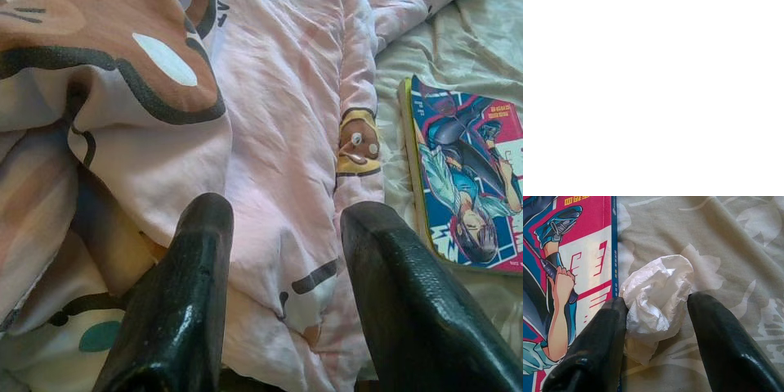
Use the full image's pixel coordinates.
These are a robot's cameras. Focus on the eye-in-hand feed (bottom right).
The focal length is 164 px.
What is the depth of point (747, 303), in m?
0.123
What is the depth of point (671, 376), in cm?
11.3
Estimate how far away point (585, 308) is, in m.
0.111
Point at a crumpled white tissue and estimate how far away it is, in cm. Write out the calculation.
Position in the image: (656, 298)
Opposite edges: (636, 361), (665, 256)
Size in pixels = √((665 - 636)² + (361 - 256)²) = 109 px
Physical size ≈ 7.4 cm
Depth = focal length · physical size / size in pixels = 164 · 7.4 / 109 = 11.1 cm
